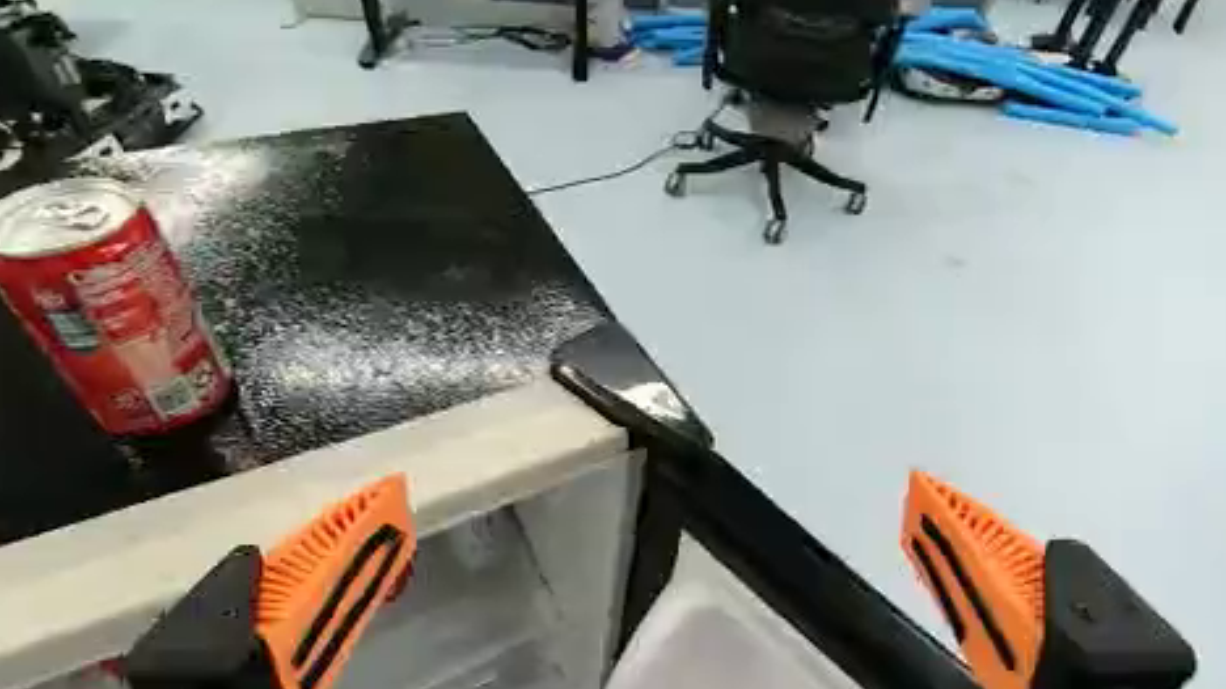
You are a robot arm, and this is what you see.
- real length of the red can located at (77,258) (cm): 11
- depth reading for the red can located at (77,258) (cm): 23
